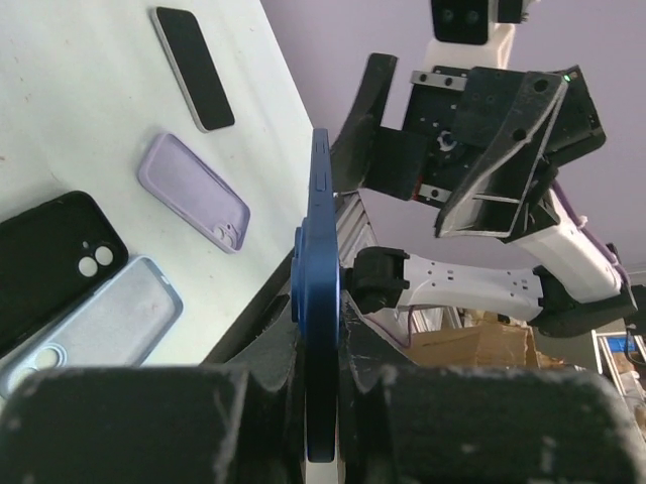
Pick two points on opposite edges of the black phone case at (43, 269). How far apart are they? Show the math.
Physical size ≈ 8.0 cm
Edge pixels: (10, 218), (70, 311)
Size in pixels = √((70 − 10)² + (311 − 218)²) = 111 px
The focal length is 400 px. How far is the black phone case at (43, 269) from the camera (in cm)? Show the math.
Depth = focal length × physical size ÷ size in pixels = 400 × 8.0 ÷ 111 = 28.8 cm
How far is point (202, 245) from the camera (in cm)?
44.9
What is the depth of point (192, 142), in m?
0.47
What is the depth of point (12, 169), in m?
0.29
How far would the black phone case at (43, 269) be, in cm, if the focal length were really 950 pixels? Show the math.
Depth = focal length × physical size ÷ size in pixels = 950 × 8.0 ÷ 111 = 68.5 cm
